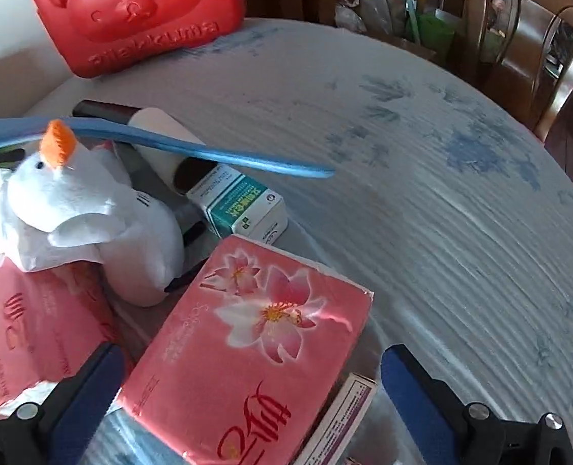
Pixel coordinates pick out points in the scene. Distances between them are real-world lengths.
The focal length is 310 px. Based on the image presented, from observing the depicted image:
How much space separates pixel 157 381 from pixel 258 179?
0.178 meters

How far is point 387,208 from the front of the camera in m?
0.242

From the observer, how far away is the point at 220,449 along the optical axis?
115mm

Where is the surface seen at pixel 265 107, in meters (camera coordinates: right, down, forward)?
(-0.020, -0.135, 0.319)

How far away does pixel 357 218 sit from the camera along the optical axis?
23.8 centimetres

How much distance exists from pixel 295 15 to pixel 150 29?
454 mm

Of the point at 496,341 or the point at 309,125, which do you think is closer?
the point at 496,341

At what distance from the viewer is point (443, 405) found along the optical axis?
0.236ft

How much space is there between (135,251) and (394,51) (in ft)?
1.432

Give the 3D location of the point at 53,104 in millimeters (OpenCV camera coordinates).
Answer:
(-402, -240, 408)

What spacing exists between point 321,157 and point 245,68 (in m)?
0.197

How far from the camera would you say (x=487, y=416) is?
2.49 inches

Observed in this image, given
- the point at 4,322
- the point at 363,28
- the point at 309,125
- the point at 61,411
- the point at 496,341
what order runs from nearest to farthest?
the point at 61,411, the point at 4,322, the point at 496,341, the point at 309,125, the point at 363,28

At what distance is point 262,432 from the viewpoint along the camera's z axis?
12.1 centimetres

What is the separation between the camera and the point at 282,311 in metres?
0.153

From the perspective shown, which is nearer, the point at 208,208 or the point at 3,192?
the point at 3,192

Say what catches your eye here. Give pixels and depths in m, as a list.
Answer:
- round table [455,176]: 0.258 m
- pink tissue pack [251,358]: 0.140 m
- white plush bird [72,202]: 0.133 m

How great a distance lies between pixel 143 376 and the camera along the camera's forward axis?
0.441ft
